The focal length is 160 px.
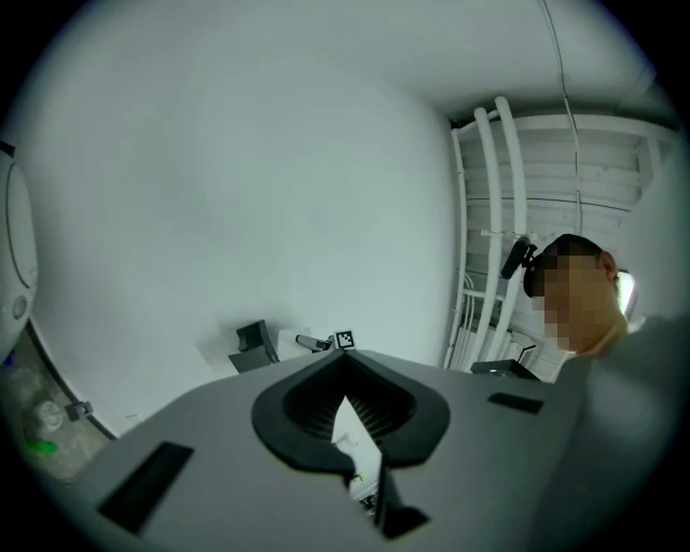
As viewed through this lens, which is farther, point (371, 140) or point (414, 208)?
point (414, 208)

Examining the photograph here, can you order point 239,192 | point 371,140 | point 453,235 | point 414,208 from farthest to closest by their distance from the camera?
point 453,235
point 414,208
point 371,140
point 239,192

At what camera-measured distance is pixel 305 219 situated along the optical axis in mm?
548

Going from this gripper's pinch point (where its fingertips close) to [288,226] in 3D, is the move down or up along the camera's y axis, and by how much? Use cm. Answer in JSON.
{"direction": "up", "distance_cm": 21.5}

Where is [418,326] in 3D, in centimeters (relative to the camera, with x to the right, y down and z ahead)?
(53.7, 37.8, 110.2)

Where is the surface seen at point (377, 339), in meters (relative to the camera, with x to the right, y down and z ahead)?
(0.182, 0.362, 0.867)

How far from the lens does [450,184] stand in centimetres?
108.2

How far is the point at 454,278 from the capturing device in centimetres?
134.2

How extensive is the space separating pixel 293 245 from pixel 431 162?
107.7 centimetres

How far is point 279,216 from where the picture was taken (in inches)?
19.64

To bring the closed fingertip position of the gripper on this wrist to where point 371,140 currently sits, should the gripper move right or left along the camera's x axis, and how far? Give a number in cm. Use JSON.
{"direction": "right", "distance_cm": 11.2}

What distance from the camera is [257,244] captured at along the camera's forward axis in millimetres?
476

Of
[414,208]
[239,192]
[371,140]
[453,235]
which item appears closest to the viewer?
[239,192]

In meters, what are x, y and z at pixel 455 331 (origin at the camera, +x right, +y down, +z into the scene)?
(1.169, 0.606, 1.484)

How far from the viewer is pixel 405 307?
966mm

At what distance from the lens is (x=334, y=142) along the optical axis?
1.777 ft

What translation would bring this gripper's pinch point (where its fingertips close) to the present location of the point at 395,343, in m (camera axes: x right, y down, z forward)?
(0.308, 0.384, 0.854)

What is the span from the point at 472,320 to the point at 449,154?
1.668 m

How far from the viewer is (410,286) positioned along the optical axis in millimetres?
951

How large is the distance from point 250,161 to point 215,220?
0.225 metres

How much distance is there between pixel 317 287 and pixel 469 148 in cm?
194.3

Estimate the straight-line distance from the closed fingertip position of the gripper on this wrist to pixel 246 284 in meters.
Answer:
0.490

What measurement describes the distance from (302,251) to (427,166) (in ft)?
3.215

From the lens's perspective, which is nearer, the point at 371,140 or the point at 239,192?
the point at 239,192

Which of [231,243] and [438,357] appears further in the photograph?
[438,357]

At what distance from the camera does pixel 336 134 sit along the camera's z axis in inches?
21.05

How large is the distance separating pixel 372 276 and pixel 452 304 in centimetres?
116.2
